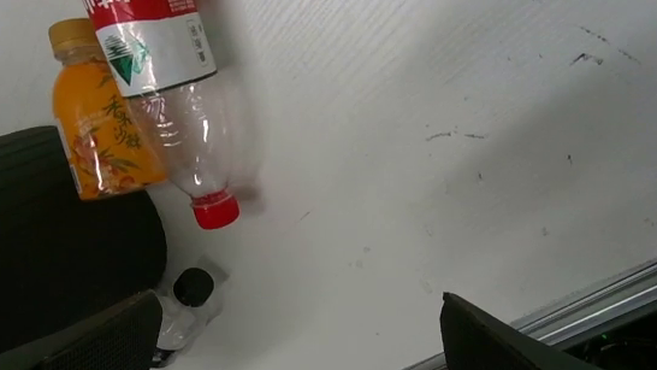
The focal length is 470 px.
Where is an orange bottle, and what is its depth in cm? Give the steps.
Location: (111, 160)
Edges: (67, 20), (124, 192)
Size in the image = √((124 - 67)² + (192 - 20)²) = 181 px
Physical size ≈ 11.6 cm
Depth = focal length · physical size / size in the image = 470 · 11.6 / 181 = 30.1 cm
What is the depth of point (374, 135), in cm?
30.4
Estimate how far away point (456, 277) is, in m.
0.338
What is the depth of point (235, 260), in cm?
40.5
